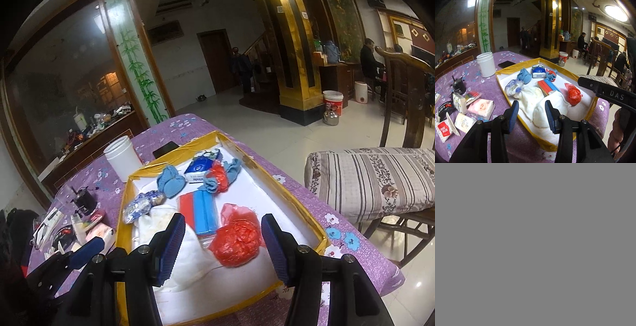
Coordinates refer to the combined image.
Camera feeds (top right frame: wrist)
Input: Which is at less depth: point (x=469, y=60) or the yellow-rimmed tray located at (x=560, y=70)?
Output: the yellow-rimmed tray located at (x=560, y=70)
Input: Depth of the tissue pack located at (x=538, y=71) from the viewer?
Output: roughly 0.283 meters
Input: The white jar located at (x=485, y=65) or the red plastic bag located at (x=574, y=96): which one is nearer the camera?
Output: the red plastic bag
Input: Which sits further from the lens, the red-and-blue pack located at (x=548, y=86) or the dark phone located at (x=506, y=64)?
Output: the dark phone
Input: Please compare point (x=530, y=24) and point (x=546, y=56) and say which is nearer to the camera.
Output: point (x=546, y=56)
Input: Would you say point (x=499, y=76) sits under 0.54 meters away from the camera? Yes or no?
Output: yes
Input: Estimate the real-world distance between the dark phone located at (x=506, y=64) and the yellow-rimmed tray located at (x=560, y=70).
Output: roughly 0.275 meters
